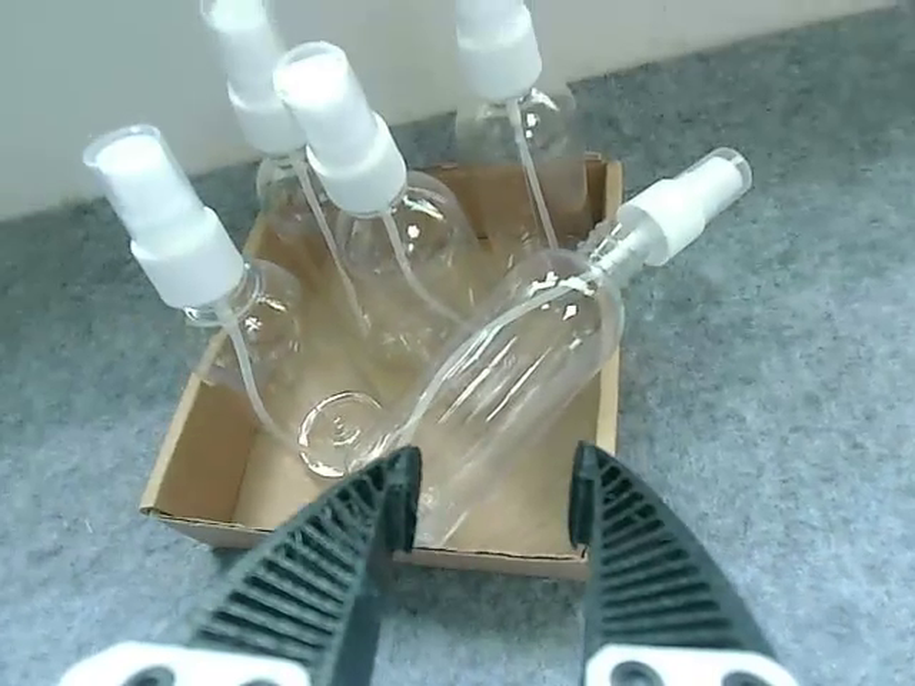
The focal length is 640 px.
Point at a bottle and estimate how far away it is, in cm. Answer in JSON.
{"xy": [249, 300], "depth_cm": 18.4}
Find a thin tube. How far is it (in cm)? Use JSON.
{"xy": [535, 186], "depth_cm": 23.0}
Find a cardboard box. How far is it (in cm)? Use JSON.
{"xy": [223, 486], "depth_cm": 25.2}
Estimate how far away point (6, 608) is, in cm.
26.2
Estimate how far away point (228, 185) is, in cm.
38.1
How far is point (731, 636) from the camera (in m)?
0.080
